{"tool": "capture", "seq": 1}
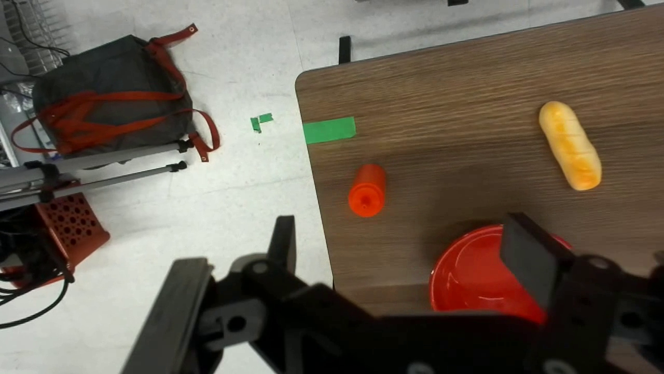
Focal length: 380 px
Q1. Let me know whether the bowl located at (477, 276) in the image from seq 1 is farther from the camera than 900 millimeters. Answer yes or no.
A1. No

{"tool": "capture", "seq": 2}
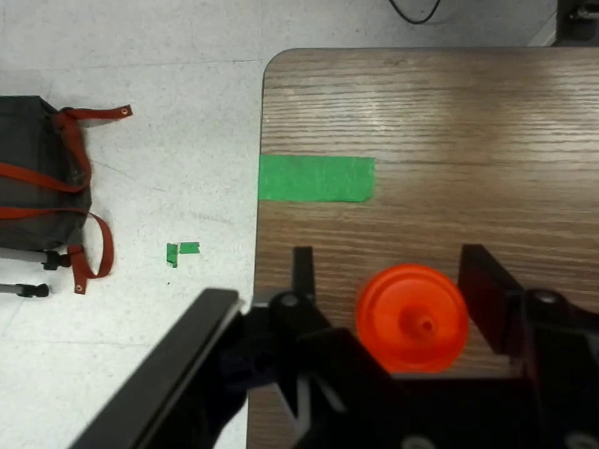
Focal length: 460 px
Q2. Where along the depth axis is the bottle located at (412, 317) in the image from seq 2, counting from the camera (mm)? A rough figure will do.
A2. 137 millimeters

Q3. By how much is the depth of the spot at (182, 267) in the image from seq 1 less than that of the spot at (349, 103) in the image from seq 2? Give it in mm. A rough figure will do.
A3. 126 millimeters

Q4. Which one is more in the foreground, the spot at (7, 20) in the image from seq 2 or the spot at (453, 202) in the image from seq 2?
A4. The spot at (453, 202) in the image from seq 2

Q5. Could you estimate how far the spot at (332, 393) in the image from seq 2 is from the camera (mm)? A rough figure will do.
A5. 84 millimeters

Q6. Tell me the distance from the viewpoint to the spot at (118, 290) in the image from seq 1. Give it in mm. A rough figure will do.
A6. 1500 millimeters

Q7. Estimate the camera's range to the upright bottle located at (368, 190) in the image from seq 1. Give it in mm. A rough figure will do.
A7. 354 millimeters

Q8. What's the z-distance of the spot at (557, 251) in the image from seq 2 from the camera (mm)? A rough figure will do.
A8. 222 millimeters

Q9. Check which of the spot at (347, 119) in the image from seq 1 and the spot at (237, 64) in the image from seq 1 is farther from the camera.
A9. The spot at (237, 64) in the image from seq 1

